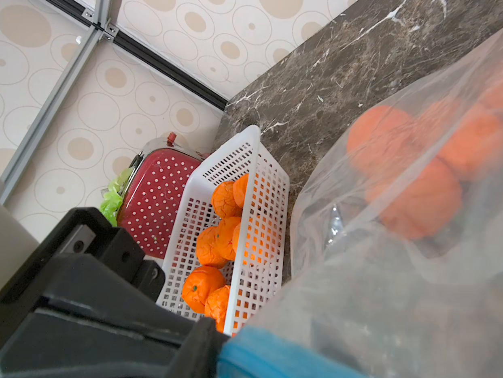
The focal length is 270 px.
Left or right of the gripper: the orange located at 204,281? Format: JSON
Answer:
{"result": "left"}
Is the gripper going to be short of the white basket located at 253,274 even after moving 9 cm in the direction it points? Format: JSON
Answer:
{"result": true}
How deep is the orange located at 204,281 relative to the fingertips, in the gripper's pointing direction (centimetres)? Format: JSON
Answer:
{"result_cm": 26}
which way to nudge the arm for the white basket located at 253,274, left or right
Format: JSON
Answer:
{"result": "left"}
